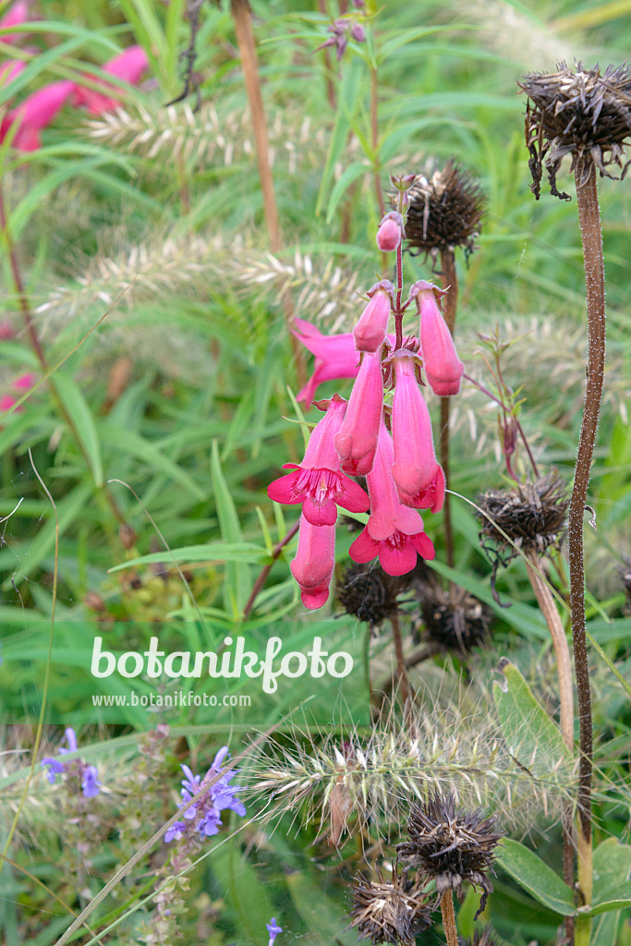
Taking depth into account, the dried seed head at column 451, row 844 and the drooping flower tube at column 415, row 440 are 0.099 m apart.
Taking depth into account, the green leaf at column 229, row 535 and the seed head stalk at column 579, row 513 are 0.120 m apart.
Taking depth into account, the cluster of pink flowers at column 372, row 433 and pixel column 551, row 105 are 0.091 m apart.
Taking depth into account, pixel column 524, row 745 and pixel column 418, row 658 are 0.068 m apart.
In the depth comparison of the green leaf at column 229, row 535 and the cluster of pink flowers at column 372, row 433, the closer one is the cluster of pink flowers.
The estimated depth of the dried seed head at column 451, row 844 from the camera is 0.271 m.
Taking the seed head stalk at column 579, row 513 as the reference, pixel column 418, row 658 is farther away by 0.100 m.
